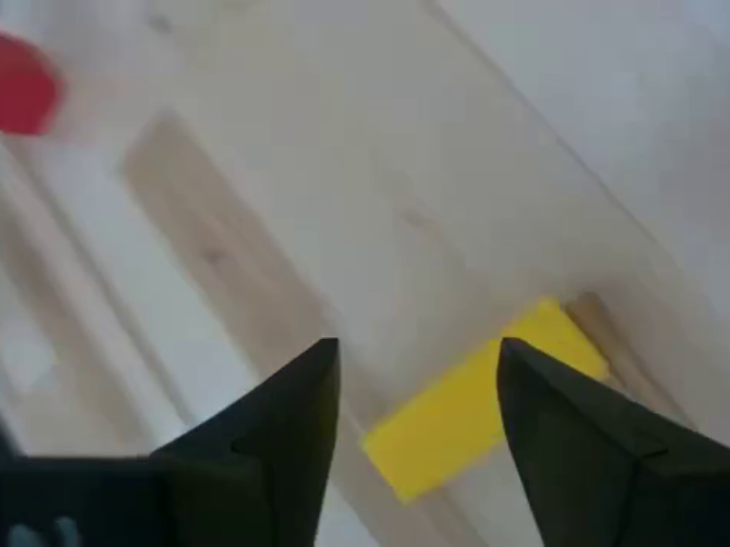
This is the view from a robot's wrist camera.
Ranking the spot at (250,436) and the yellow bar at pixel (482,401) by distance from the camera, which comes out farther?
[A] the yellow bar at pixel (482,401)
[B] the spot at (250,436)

[A] the yellow bar at pixel (482,401)

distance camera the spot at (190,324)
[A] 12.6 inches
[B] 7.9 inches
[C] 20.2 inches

[B] 7.9 inches

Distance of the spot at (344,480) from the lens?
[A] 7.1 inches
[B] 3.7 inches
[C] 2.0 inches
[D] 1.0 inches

[A] 7.1 inches

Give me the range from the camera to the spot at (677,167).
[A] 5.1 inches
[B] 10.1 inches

[A] 5.1 inches

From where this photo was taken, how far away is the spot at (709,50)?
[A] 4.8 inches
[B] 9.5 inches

[A] 4.8 inches

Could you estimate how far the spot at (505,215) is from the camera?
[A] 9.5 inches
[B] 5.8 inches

[B] 5.8 inches

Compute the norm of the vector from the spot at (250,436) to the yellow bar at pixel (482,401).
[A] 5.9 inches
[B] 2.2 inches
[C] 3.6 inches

[C] 3.6 inches

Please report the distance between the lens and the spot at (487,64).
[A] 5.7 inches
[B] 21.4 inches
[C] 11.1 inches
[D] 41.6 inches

[A] 5.7 inches

